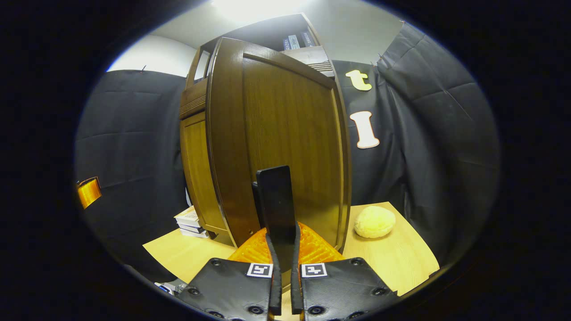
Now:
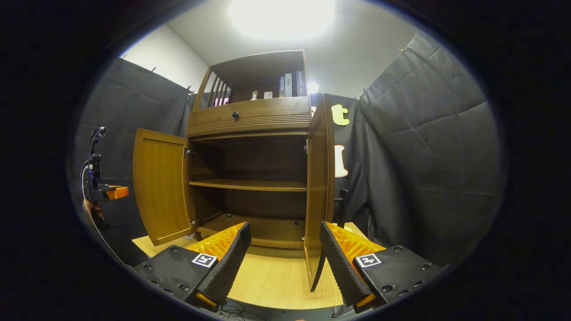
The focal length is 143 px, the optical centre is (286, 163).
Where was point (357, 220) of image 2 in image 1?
[391, 199]
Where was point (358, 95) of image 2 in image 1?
[374, 61]
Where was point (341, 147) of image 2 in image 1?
[368, 113]
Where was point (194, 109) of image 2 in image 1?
[185, 89]
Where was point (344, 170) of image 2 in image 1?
[375, 140]
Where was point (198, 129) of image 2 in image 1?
[190, 107]
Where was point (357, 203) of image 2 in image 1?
[390, 178]
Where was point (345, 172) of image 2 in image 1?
[376, 141]
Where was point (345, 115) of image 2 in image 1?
[365, 80]
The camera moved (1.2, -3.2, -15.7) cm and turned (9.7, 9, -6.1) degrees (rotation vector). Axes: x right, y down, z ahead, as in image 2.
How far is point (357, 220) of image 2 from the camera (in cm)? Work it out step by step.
Same point in image 1: (391, 199)
Lens distortion: too large to triangulate
Estimated depth ≈ 108.4 cm
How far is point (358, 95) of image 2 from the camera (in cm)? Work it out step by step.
Same point in image 1: (374, 61)
Lens distortion: too large to triangulate
Estimated depth ≈ 135.9 cm
